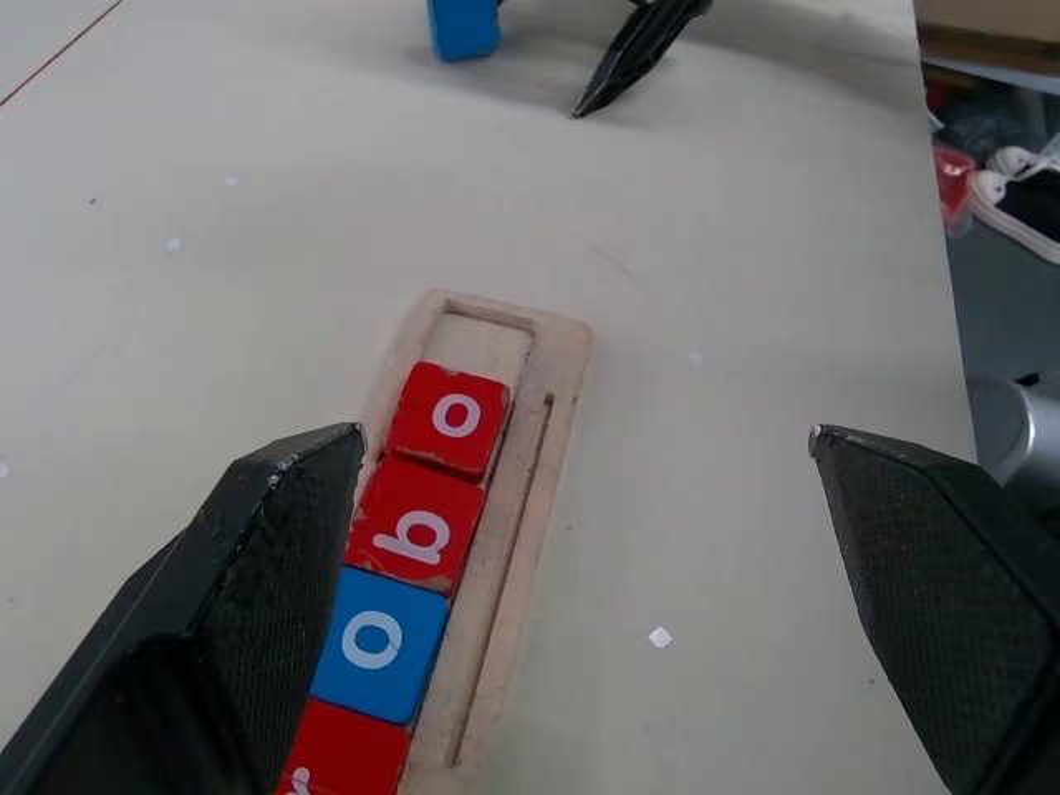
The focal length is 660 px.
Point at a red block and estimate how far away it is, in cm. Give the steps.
Pixel: (418, 514)
Edges: (396, 578), (431, 471)
Span in the image = sqrt((431 - 396)^2 + (578 - 471)^2) = 113 px
True span ≈ 3.0 cm
Distance = focal length * true span / span in the image = 660 * 3.0 / 113 = 17.5 cm
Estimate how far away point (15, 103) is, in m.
0.26
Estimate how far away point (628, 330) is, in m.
0.22
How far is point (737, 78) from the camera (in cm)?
31.4
